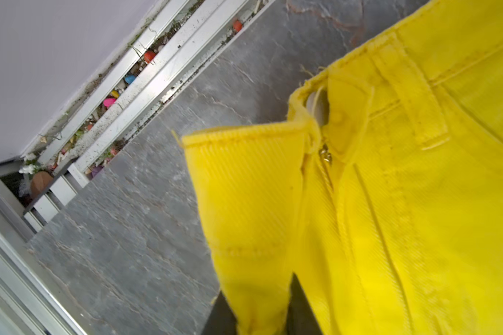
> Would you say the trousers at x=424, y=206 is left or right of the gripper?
right
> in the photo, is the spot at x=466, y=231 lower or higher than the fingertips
higher
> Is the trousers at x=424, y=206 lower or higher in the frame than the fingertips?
higher
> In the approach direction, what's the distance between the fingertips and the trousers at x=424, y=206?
3.4 cm
